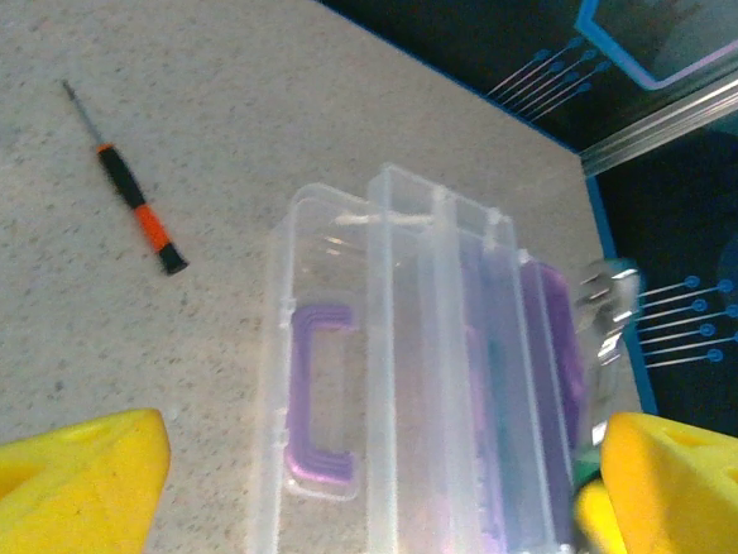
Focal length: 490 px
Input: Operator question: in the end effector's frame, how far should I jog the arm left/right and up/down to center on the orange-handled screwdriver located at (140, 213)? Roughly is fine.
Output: 0.16 metres to the left; 0.05 metres down
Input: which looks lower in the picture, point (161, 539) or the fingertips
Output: point (161, 539)
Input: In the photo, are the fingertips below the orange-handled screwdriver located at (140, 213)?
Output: yes
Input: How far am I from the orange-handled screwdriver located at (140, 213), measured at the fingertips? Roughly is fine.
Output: 0.28 metres
